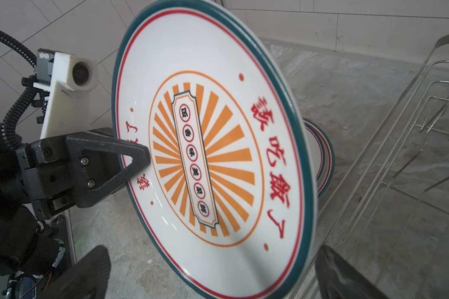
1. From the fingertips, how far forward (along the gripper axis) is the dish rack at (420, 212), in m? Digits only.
0.137
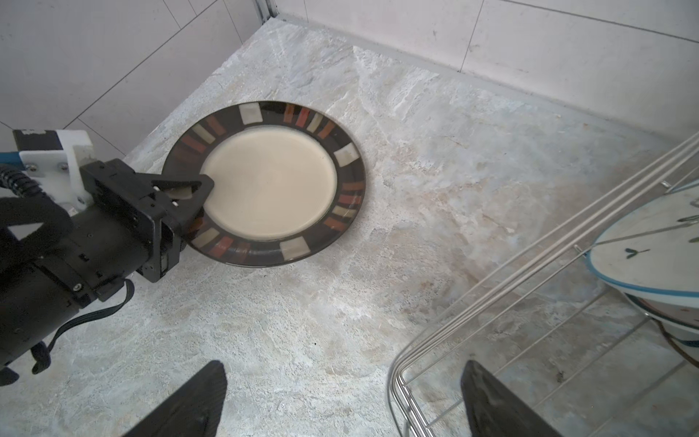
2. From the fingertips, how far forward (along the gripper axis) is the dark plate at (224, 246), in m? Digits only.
0.161
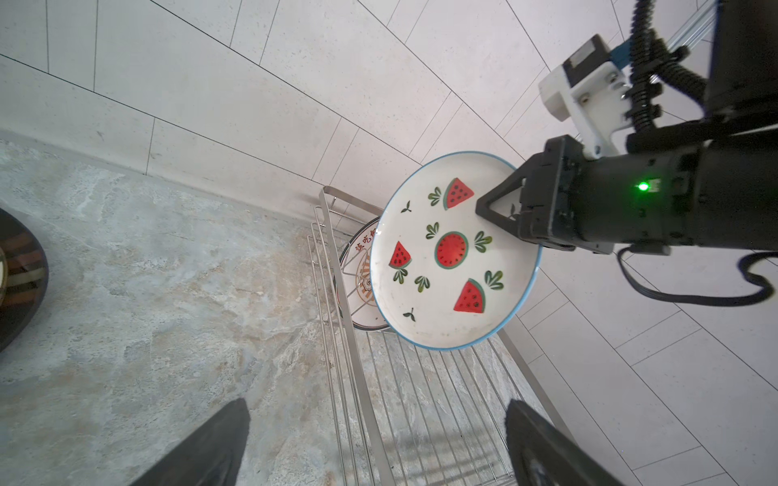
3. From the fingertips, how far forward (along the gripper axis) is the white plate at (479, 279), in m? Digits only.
0.174
